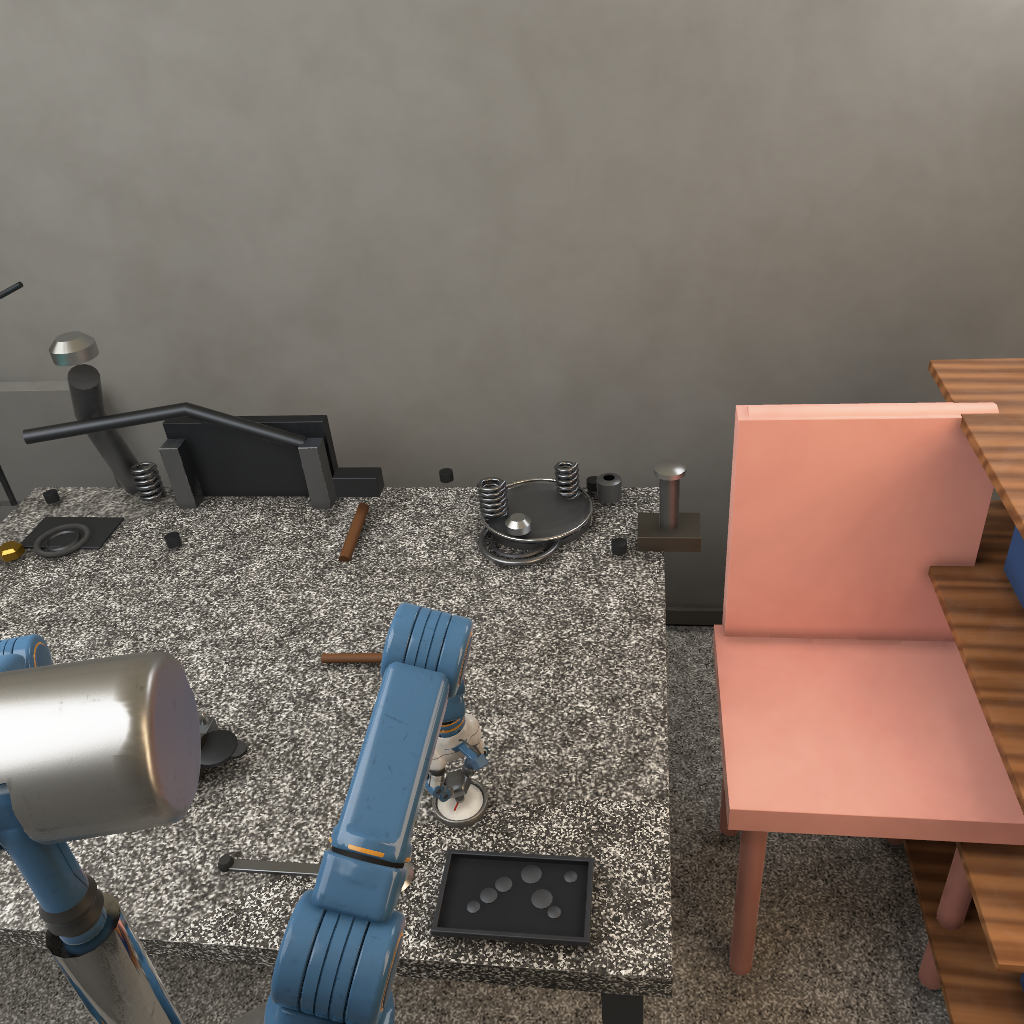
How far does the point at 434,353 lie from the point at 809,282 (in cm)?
100.5

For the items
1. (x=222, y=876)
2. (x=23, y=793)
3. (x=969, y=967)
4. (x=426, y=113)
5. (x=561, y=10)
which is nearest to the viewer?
(x=23, y=793)

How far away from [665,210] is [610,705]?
125.5cm

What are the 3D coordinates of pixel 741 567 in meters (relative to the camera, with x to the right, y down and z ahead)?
(0.477, 0.115, 1.919)

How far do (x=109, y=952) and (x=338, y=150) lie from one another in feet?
6.677

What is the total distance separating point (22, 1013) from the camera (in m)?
2.111

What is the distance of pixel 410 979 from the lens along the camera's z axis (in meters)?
2.105

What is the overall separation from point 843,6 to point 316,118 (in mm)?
1225

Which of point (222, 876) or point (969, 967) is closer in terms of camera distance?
point (222, 876)

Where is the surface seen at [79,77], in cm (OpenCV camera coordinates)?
(-106.1, -106.6, 226.6)

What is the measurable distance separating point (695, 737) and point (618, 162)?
1.558 metres

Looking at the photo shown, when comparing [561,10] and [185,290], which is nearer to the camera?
[561,10]

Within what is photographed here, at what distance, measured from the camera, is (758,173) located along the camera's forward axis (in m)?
2.198

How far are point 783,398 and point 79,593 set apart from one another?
72.62 inches

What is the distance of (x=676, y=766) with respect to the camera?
254.5 centimetres

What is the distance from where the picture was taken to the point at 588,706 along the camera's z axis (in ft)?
5.579

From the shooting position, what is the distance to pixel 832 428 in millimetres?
1715

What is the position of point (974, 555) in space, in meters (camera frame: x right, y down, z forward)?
(0.918, 0.086, 1.833)

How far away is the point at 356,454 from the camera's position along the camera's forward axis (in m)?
2.793

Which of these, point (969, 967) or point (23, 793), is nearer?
point (23, 793)

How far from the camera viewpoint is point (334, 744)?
167.3cm

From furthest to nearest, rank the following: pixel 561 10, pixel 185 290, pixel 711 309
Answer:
pixel 185 290 → pixel 711 309 → pixel 561 10

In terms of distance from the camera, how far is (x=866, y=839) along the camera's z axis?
7.578 feet
